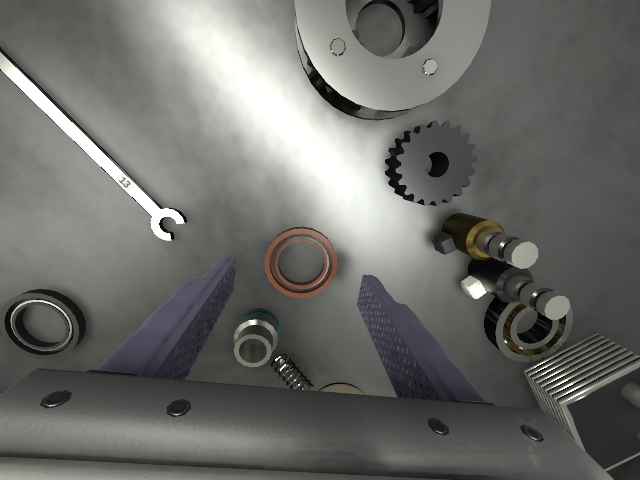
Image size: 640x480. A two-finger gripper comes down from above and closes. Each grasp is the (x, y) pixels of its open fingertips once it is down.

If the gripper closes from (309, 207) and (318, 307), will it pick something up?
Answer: Yes

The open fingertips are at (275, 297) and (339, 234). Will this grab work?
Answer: Yes

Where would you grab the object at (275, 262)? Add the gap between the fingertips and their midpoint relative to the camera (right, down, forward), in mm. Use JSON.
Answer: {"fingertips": [[252, 262], [347, 260]], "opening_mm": 80, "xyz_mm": [-16, 18, 246]}

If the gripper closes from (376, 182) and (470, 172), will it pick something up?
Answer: Yes

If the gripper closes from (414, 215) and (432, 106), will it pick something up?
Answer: No

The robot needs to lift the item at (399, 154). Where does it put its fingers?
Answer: [[374, 186], [474, 143]]

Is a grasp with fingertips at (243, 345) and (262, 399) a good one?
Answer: No

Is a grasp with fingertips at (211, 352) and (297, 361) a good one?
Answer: No

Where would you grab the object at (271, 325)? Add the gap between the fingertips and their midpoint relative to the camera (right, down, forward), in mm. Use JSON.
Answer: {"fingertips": [[225, 322], [290, 335]], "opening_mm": 57, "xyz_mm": [-53, 76, 250]}

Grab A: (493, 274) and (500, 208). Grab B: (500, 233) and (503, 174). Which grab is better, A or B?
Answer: A

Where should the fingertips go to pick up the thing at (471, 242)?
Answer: [[480, 270], [486, 214]]

